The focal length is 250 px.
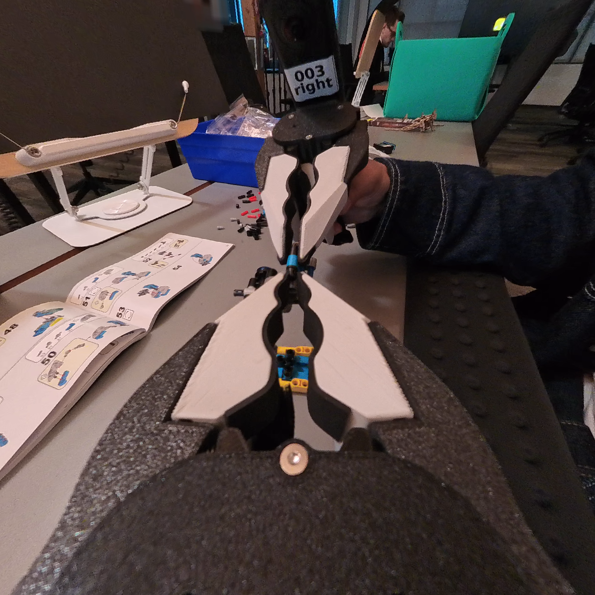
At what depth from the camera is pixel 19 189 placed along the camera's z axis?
232.7 centimetres

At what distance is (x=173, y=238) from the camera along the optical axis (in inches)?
16.05

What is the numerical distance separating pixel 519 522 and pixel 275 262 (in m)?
0.332

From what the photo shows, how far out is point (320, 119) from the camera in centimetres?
20.8

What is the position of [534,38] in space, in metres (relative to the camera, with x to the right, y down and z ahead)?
(0.763, -0.835, 0.805)

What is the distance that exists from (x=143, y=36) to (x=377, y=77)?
9.208 ft

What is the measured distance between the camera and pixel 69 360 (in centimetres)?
21.9

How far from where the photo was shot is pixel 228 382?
7.2cm

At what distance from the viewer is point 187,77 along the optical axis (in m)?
0.430

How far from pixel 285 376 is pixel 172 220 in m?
0.390

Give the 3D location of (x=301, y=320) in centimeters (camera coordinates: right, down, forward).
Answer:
(0.5, 2.5, 27.8)

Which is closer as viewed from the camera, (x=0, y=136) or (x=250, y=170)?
(x=0, y=136)

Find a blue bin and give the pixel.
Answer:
(222, 154)

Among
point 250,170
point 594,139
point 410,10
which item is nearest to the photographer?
point 250,170

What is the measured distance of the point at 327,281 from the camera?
0.325m

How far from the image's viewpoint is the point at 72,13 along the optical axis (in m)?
0.319

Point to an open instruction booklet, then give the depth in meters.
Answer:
[106,309], 0.285 meters

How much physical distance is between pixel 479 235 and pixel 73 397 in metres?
0.422

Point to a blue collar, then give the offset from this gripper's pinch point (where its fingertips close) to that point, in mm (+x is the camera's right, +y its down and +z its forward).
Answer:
[292,260], offset (-3, -9, 4)

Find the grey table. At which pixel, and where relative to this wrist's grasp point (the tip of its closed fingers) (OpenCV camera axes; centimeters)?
[354, 289], offset (7.1, 0.5, 16.1)

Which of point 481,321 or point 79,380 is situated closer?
point 79,380
